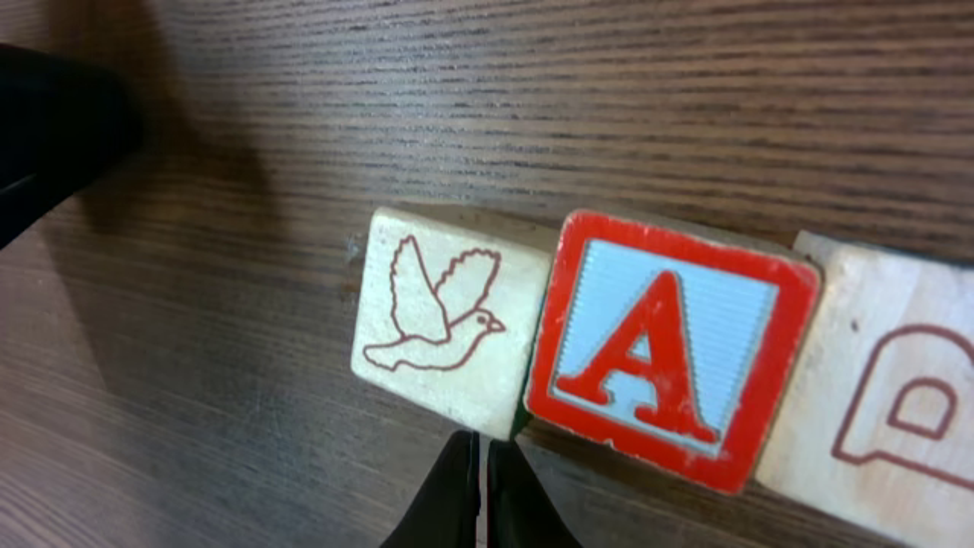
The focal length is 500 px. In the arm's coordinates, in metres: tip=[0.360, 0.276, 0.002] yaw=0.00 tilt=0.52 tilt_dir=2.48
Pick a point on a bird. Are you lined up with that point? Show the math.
Bird: at (445, 321)
Going straight down, the gripper lands at: (506, 427)
Gap right in the image ≈ 0.002 m
Gap up in the image ≈ 0.029 m
Image right, in the arm's axes = (cos(yaw), sin(yaw)) = (cos(0.00), sin(0.00)) = (1.000, 0.000)
Image up, in the arm's axes = (-sin(yaw), cos(yaw)) = (0.000, 1.000)
Move = gap right × image right + gap up × image up = 0.002 × (1.000, 0.000) + 0.029 × (0.000, 1.000) = (0.002, 0.029) m
New position = tip + move = (0.360, 0.276) + (0.002, 0.029) = (0.362, 0.305) m
Distance to move = √(0.002² + 0.029²) = 0.029 m
Lined up (within 0.02 m)? 0.029 ≥ 0.02, so no
